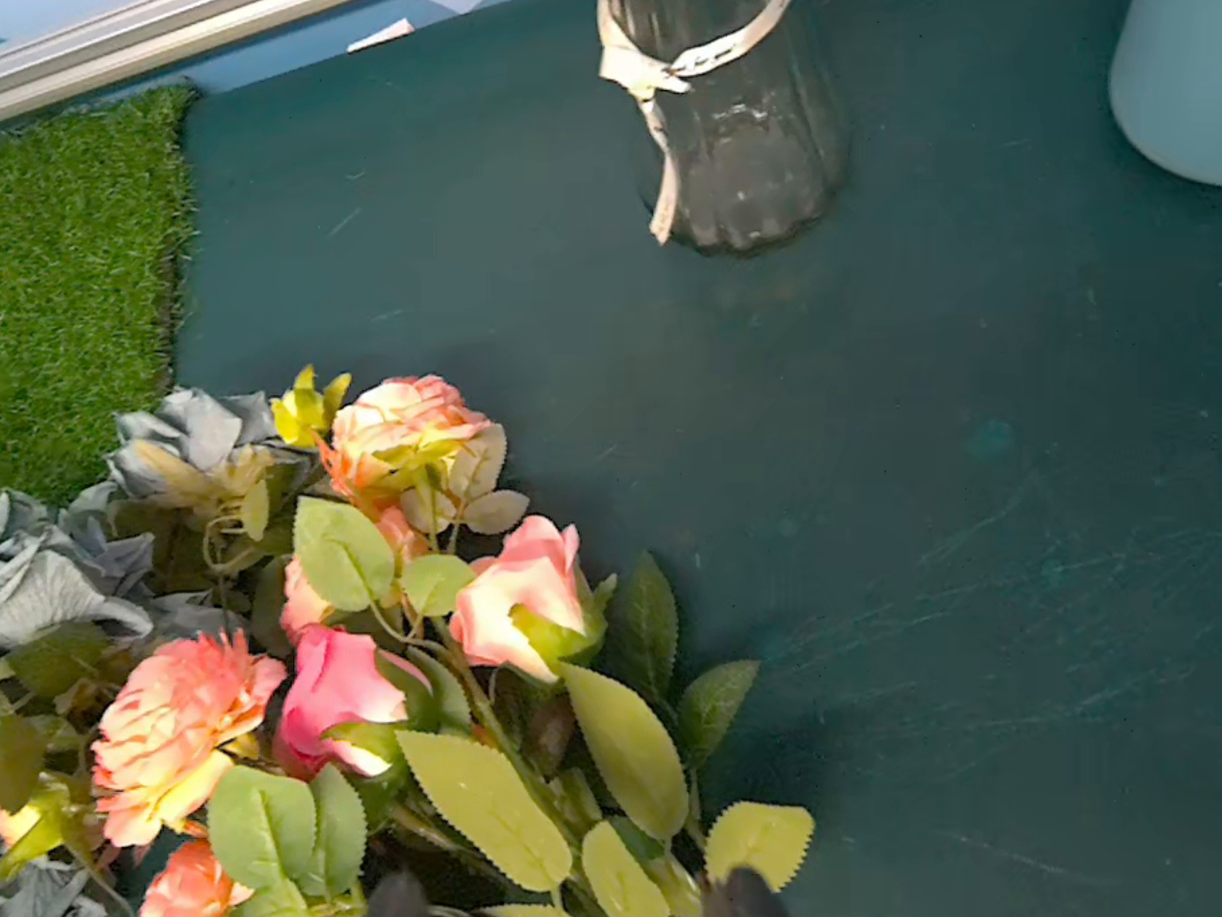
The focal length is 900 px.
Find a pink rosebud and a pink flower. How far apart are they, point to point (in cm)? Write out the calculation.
Pink rosebud: at (339, 689), depth ≈ 33.9 cm
Pink flower: at (195, 694), depth ≈ 32.4 cm
Offset across the image ≈ 4.8 cm
Depth offset = 33.9 − 32.4 = 1.5 cm
Total distance = √(offset across the image² + depth offset²) = √(4.8² + 1.5²) = 5.0 cm
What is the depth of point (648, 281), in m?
0.46
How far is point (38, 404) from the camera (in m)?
0.57
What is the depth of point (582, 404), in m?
0.45
